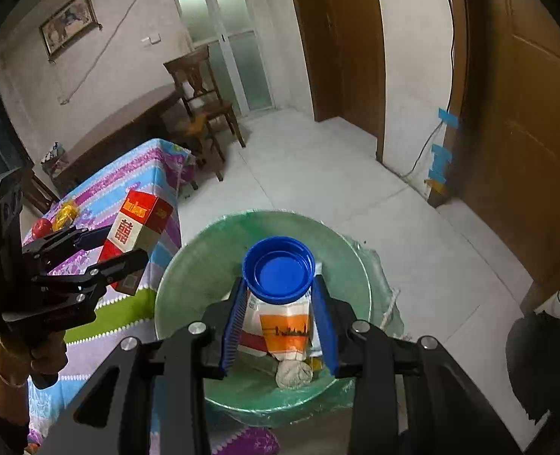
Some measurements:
What's the range from the camera to the surface at (218,345) (millimeters)? Answer in JSON.
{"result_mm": 69}
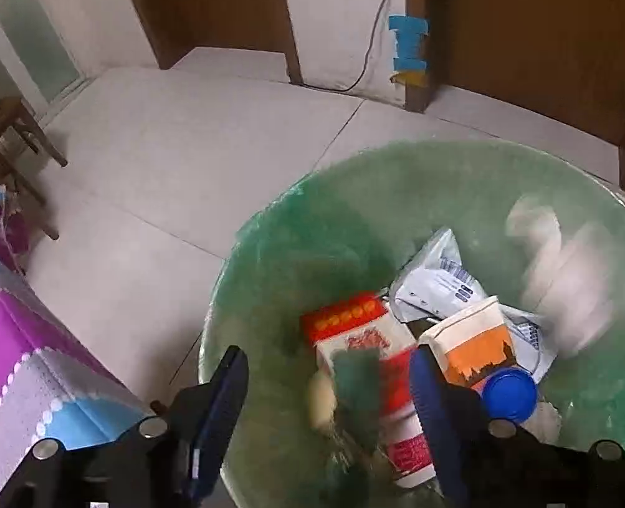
What's the range from the camera to the surface at (52,78) (millimeters)? Answer in JSON.
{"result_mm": 1639}
